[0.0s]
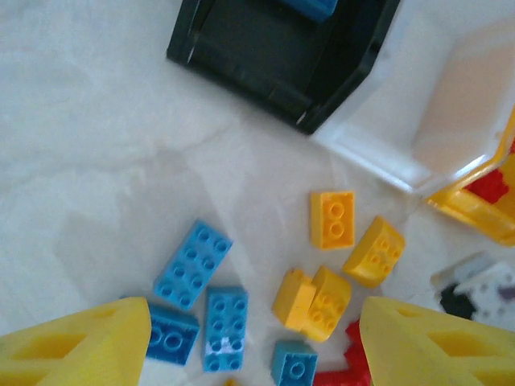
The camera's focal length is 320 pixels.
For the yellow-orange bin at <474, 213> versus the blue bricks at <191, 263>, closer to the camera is the blue bricks.
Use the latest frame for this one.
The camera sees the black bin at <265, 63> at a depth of 25.9 cm.
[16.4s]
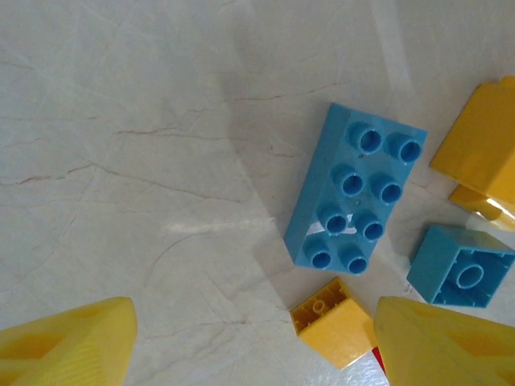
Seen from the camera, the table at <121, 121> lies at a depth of 11.4 cm.
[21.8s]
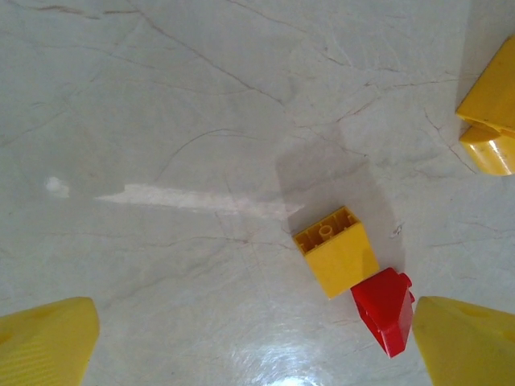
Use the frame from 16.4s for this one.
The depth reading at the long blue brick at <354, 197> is 11.7 cm.
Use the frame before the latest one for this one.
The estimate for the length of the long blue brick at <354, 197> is 6.0 cm.
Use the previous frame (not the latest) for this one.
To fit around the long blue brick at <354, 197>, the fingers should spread 3.6 cm.
